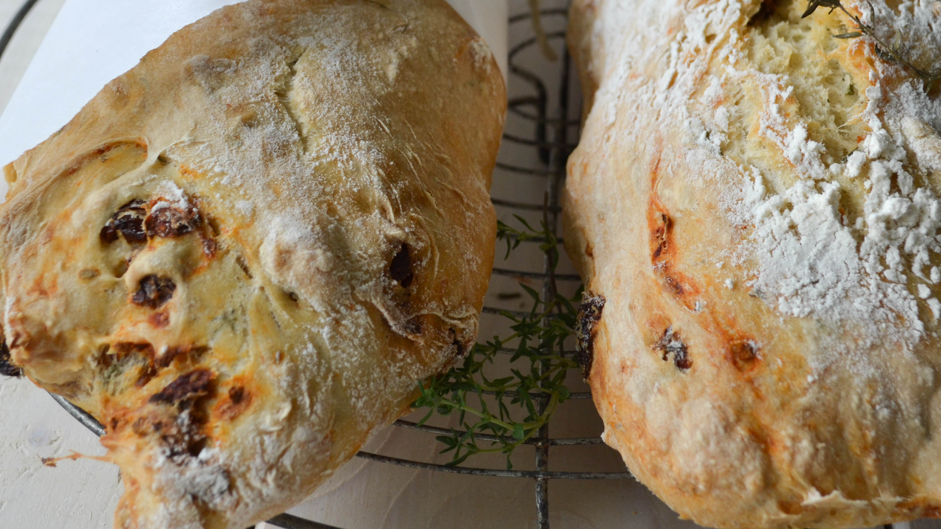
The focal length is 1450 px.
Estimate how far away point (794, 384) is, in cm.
35.9
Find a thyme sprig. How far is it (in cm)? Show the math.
Pixel: (515, 384)
Endpoints: (461, 462), (557, 239)
Size in pixels = sqrt((557 - 461)^2 + (462 - 239)^2) = 243 px
Physical size: about 6.8 cm
Distance = focal length * physical size / size in pixels = 1450 * 6.8 / 243 = 40.6 cm
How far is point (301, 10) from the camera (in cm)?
41.6
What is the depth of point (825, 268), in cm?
36.7
